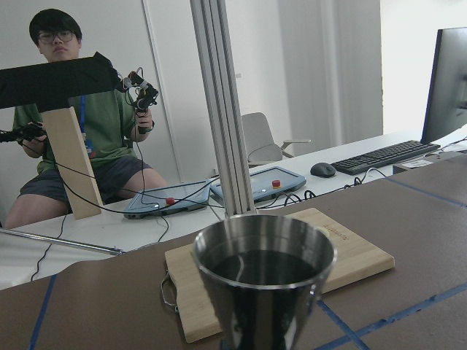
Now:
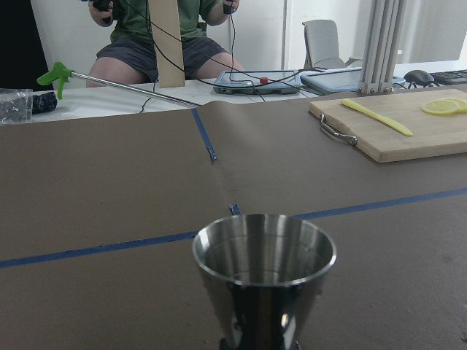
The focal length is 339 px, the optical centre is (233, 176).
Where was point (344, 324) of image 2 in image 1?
out of view
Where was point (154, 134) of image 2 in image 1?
out of view
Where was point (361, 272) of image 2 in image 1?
out of view
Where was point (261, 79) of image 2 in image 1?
[167, 200]
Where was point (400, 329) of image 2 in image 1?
out of view
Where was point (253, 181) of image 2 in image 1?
out of view
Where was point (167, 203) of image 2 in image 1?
out of view
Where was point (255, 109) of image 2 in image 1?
[115, 266]
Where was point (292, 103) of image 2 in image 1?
[156, 249]
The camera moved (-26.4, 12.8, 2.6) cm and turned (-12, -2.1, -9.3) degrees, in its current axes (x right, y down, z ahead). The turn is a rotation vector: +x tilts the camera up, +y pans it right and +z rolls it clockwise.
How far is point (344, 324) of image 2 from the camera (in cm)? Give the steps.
Same point in image 1: out of view, so can't triangulate
Depth ≈ 24.2 cm
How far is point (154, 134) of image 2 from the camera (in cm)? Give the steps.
Same point in image 1: out of view, so can't triangulate
Depth ≈ 56.6 cm
